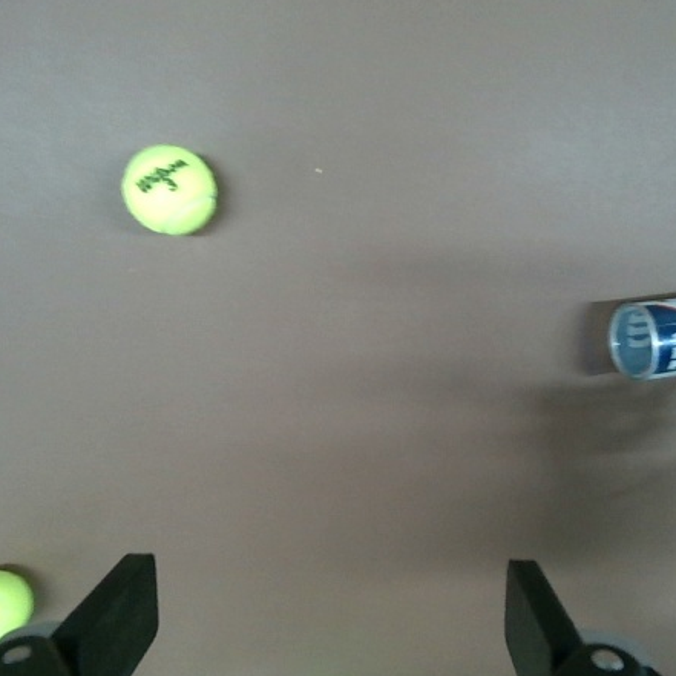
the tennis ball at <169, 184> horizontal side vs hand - left
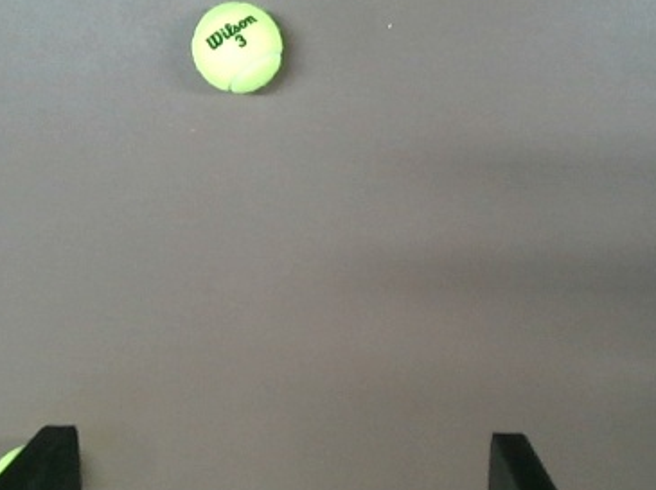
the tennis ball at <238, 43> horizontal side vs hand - left
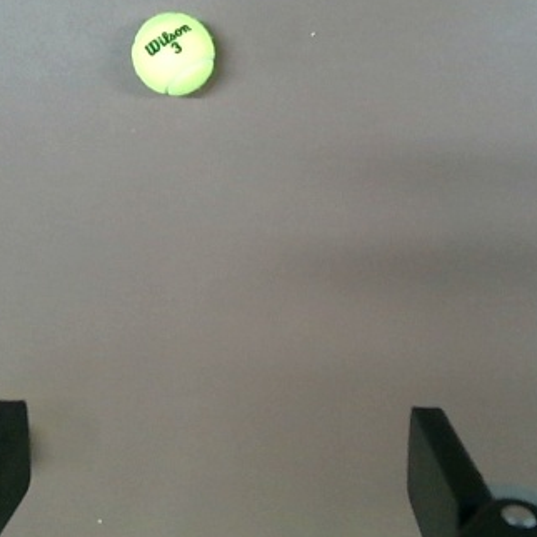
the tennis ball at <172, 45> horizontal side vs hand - left
